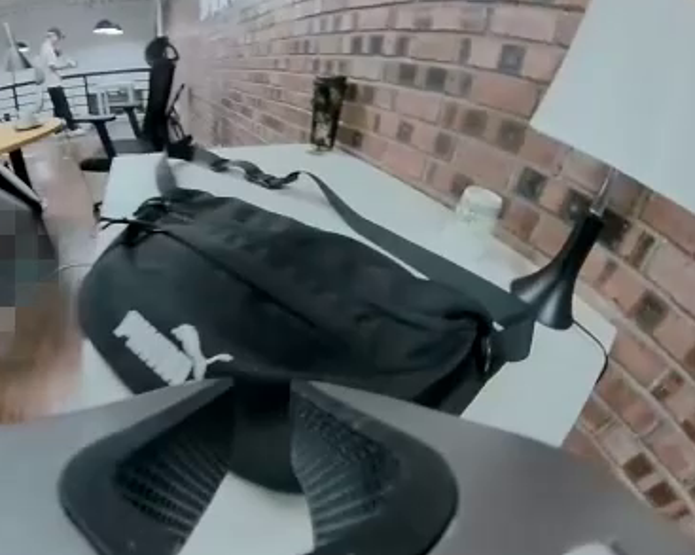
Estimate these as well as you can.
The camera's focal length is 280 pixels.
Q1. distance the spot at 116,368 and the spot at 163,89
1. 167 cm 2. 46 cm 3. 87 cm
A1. 1. 167 cm

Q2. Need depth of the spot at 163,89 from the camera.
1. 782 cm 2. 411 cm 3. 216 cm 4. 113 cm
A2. 4. 113 cm

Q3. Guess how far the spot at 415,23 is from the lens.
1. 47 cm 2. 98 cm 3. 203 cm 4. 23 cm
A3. 1. 47 cm

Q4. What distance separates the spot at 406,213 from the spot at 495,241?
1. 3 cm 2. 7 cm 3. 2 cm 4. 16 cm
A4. 4. 16 cm

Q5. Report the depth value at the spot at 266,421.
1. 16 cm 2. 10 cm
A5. 1. 16 cm

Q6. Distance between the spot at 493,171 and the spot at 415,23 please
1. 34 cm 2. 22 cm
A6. 1. 34 cm

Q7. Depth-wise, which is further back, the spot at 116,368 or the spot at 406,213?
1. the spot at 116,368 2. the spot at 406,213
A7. 2. the spot at 406,213

